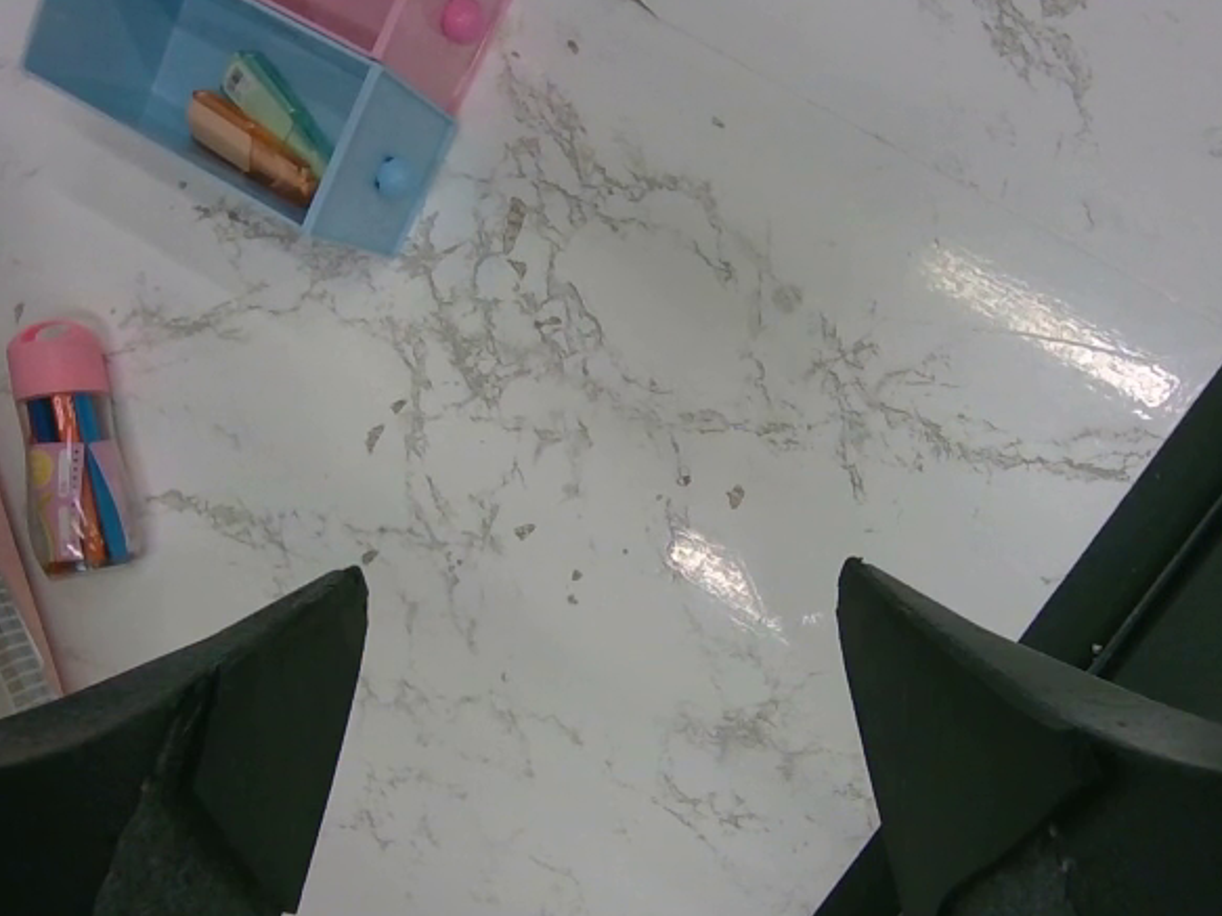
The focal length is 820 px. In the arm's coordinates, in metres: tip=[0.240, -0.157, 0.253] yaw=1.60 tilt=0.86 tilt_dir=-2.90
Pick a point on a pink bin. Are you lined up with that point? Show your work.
Pink bin: at (420, 24)
Going straight down, the gripper lands at: (728, 496)
Gap right in the picture ~ -0.120 m
Gap up in the picture ~ 0.200 m
Picture right, in the arm's axes = (cos(yaw), sin(yaw)) = (cos(1.60), sin(1.60)) = (-0.029, 1.000)
Picture up, in the arm's axes = (-sin(yaw), cos(yaw)) = (-1.000, -0.029)
Move = gap right * picture right + gap up * picture up = -0.120 * (-0.029, 1.000) + 0.200 * (-1.000, -0.029) = (-0.197, -0.126) m
Goal = tip + move = (0.240, -0.157) + (-0.197, -0.126) = (0.043, -0.283) m
Distance to move = sqrt((-0.197)**2 + (-0.126)**2) = 0.234 m
Lined up (within 0.02 m)? 0.234 >= 0.02, so no
